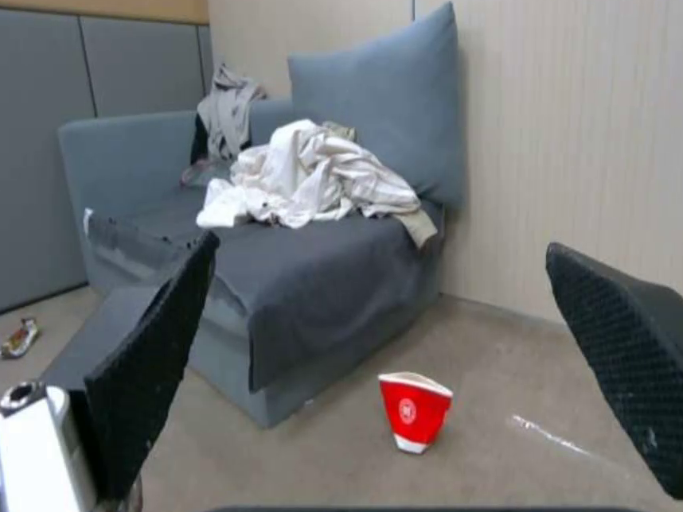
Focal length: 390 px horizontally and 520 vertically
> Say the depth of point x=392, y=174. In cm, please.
110.3 cm.
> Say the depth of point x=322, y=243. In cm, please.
90.5 cm.
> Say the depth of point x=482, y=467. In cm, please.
69.5 cm.
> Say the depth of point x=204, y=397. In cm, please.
97.3 cm.
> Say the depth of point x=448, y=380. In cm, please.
92.6 cm.
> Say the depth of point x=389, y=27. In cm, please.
127.6 cm.
